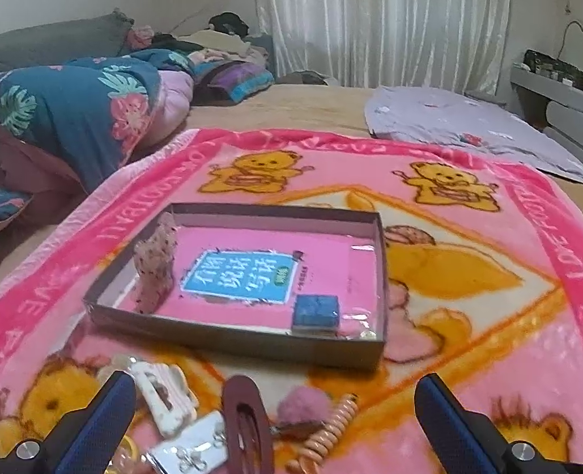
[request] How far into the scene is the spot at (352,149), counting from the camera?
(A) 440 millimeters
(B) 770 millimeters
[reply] (B) 770 millimeters
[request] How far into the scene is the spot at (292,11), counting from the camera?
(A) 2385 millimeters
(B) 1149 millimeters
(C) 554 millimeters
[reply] (A) 2385 millimeters
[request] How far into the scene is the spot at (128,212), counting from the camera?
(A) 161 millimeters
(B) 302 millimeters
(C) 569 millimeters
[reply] (C) 569 millimeters
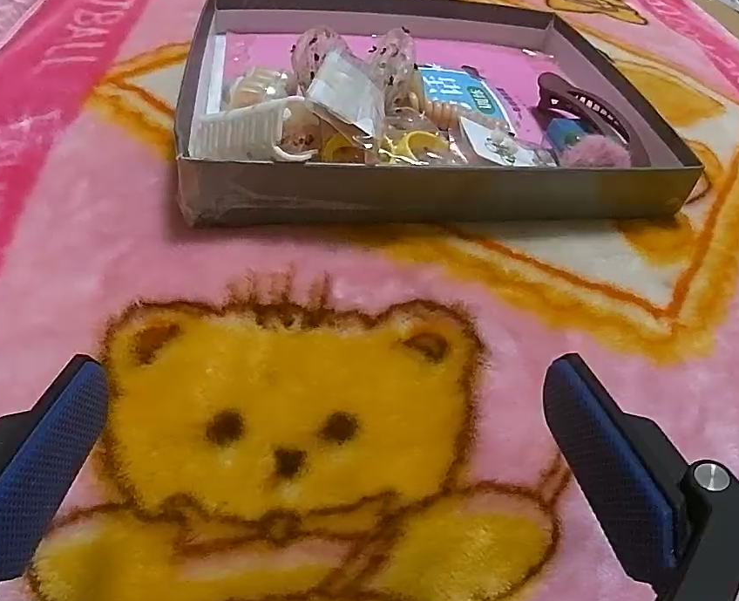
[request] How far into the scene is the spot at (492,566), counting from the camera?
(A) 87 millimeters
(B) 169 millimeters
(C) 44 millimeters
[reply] (B) 169 millimeters
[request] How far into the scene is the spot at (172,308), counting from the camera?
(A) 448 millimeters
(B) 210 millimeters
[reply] (B) 210 millimeters
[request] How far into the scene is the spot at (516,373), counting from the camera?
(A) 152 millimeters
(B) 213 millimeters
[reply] (B) 213 millimeters
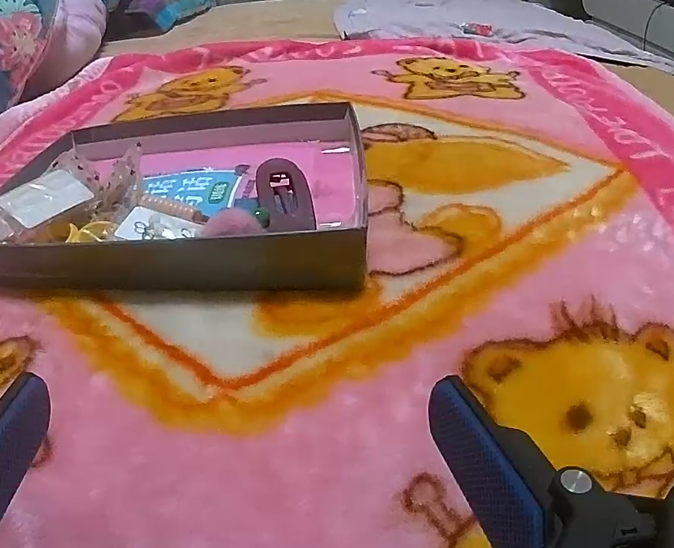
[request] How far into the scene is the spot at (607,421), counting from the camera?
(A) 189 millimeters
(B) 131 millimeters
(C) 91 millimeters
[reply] (A) 189 millimeters
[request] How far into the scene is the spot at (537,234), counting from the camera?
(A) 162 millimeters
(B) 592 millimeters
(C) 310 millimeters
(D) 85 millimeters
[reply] (C) 310 millimeters
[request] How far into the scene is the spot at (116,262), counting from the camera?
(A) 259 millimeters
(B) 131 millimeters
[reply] (A) 259 millimeters
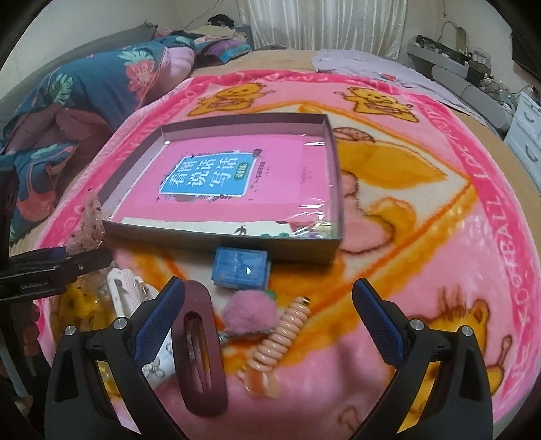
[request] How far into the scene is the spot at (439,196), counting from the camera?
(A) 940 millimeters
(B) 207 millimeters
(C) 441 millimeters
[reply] (B) 207 millimeters
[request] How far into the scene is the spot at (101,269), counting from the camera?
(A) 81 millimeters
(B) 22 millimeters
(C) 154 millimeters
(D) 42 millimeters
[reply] (C) 154 millimeters
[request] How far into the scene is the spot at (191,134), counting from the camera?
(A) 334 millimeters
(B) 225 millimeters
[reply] (A) 334 millimeters
